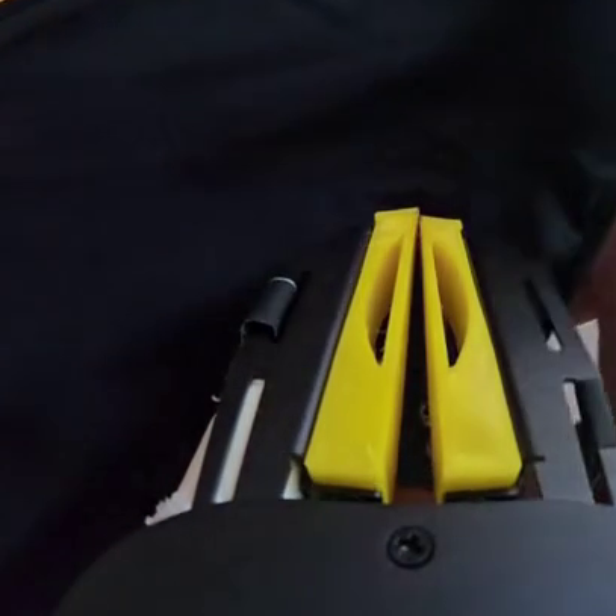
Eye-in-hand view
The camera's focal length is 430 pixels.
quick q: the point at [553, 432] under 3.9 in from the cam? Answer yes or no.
yes

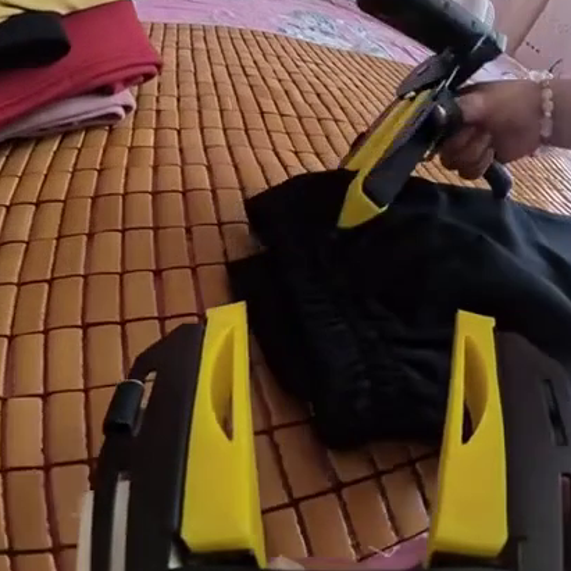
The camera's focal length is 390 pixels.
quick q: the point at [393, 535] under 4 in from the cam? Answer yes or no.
no

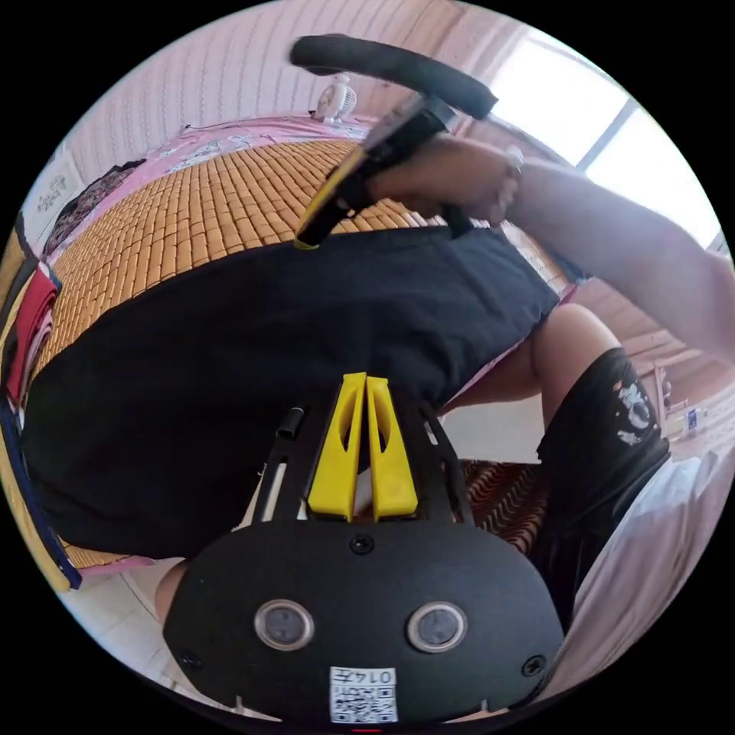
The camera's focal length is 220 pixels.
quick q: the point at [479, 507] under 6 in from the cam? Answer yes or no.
no

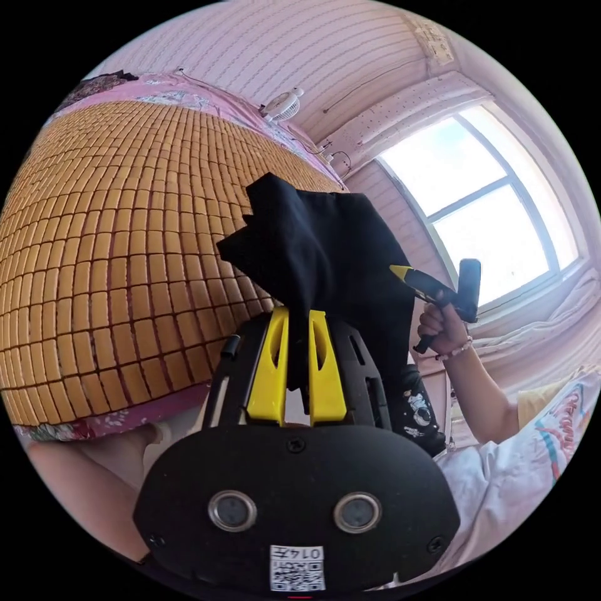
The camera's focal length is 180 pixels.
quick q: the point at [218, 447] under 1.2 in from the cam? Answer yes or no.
no

